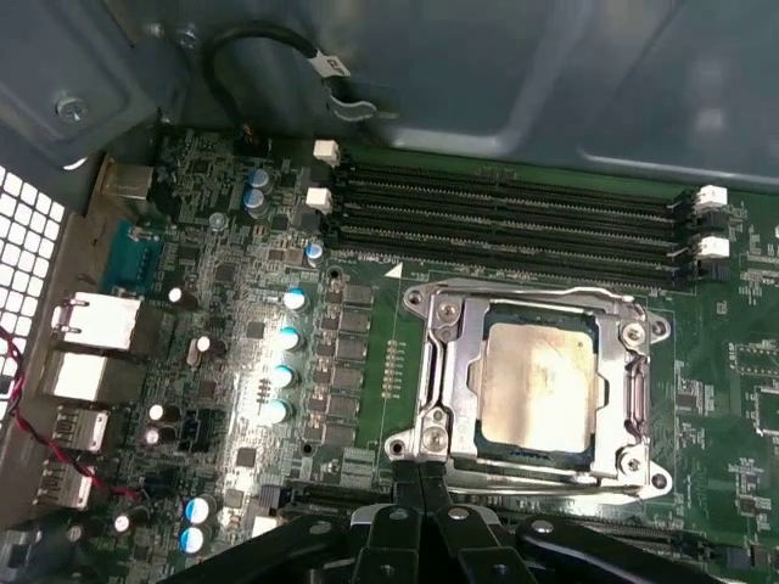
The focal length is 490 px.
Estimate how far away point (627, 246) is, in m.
0.189
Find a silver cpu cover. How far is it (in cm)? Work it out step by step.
Position in the image: (550, 389)
Opposite edges: (526, 494), (539, 290)
Span in pixels = √((539 - 526)² + (494 - 290)²) = 204 px
Physical span ≈ 7.4 cm
Distance = focal length · physical span / span in pixels = 490 · 7.4 / 204 = 17.8 cm
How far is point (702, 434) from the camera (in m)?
0.175
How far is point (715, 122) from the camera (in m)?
0.163
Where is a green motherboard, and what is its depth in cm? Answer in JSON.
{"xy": [265, 471], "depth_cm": 17.1}
